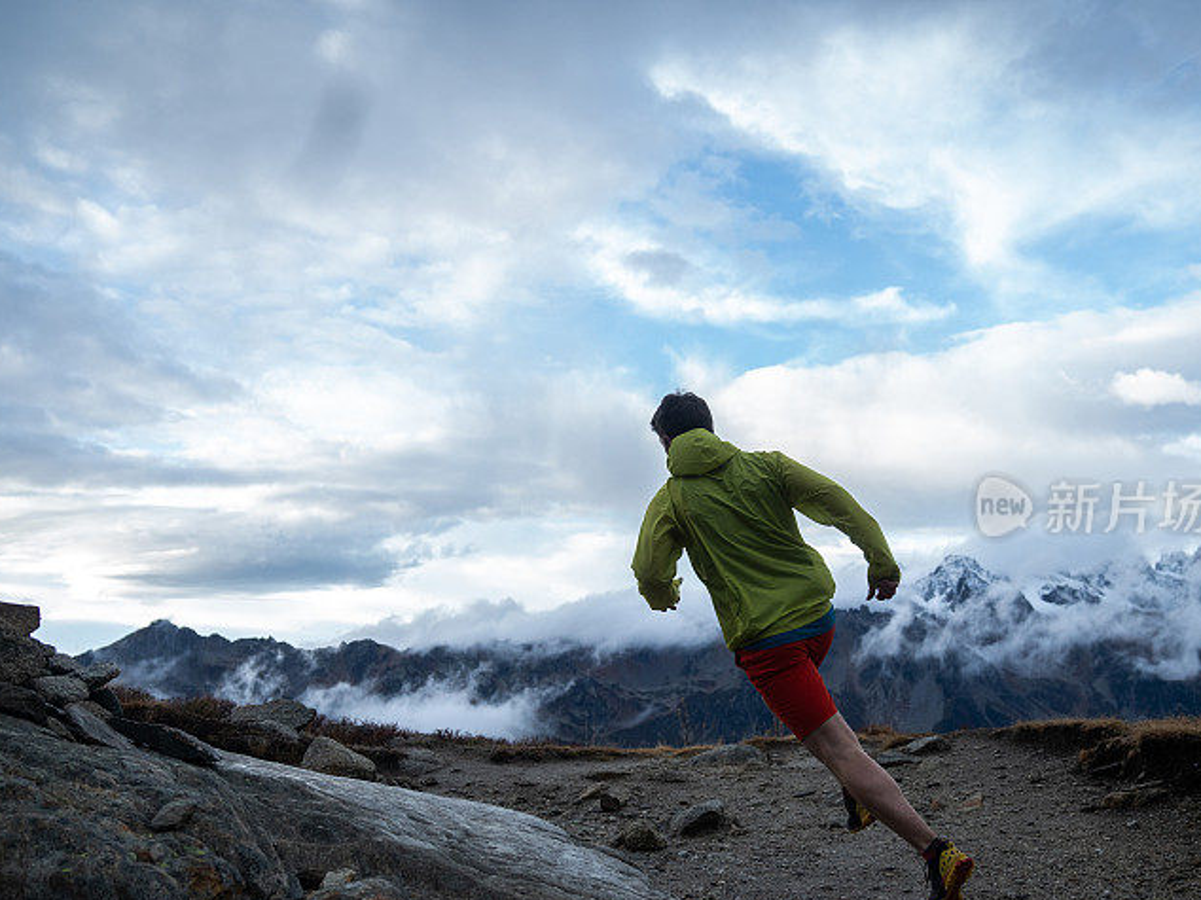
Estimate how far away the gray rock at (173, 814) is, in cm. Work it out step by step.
Endpoints: (152, 829), (195, 801)
Actual span ≈ 24.0 cm
Span in the image = √((195 - 152)² + (829 - 801)²) = 51 px
Focal length ≈ 840 px
Depth = focal length × actual span / span in the image = 840 × 24.0 / 51 = 395.3 cm
